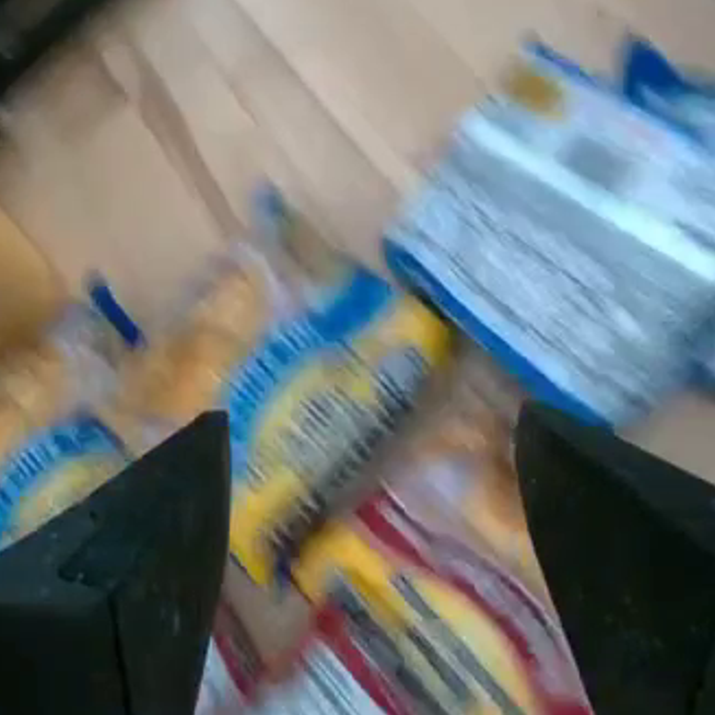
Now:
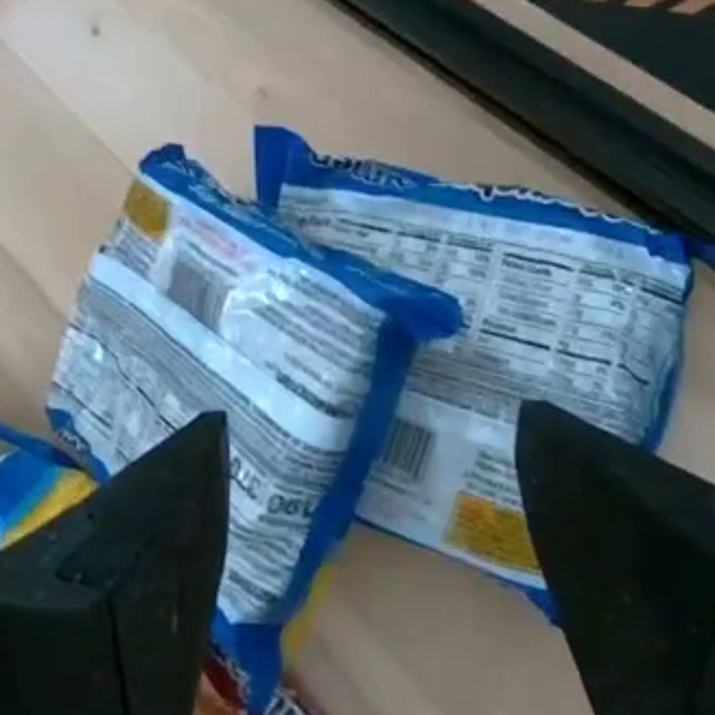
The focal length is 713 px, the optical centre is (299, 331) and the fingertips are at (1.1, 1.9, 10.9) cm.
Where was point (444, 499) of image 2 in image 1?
out of view
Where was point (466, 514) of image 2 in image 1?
out of view
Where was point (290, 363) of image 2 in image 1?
[706, 224]
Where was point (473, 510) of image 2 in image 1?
out of view
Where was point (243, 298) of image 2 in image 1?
[656, 171]
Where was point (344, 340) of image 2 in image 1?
out of view
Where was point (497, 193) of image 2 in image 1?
out of view
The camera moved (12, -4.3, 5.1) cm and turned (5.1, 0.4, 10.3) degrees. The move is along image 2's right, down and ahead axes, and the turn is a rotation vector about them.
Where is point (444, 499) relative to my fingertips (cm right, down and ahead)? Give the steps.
Match in image 1: out of view, so can't triangulate
Estimated depth ~ 18.6 cm
Right of the camera = (x - centre x) * depth / focal length = (444 - 299) * 18.6 / 713 = 3.8 cm
Down from the camera = (y - centre y) * depth / focal length = (499 - 331) * 18.6 / 713 = 4.4 cm
Offset = (right, down, depth) - fingertips = (3.8, 4.4, 18.6) - (1.1, 1.9, 10.9) = (2.7, 2.5, 7.7) cm
Would the fingertips close on that exact spot? no
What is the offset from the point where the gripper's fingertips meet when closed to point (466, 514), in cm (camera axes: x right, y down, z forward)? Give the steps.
Match in image 1: out of view, so can't triangulate
Estimated depth ~ 18.3 cm
Right of the camera = (x - centre x) * depth / focal length = (466 - 299) * 18.3 / 713 = 4.3 cm
Down from the camera = (y - centre y) * depth / focal length = (514 - 331) * 18.3 / 713 = 4.7 cm
Offset = (right, down, depth) - fingertips = (4.3, 4.7, 18.3) - (1.1, 1.9, 10.9) = (3.2, 2.8, 7.4) cm
Would the fingertips close on that exact spot? no
